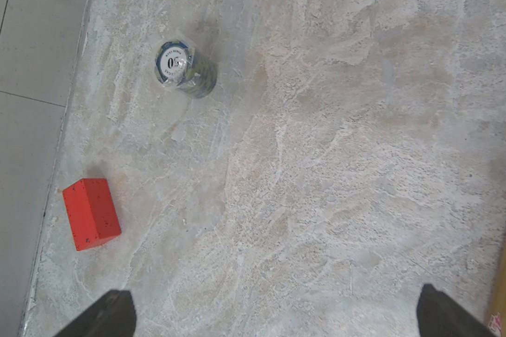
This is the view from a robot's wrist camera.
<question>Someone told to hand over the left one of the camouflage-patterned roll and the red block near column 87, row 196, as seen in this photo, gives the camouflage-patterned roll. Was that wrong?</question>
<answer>yes</answer>
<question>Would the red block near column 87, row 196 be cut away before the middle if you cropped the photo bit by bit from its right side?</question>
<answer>no</answer>
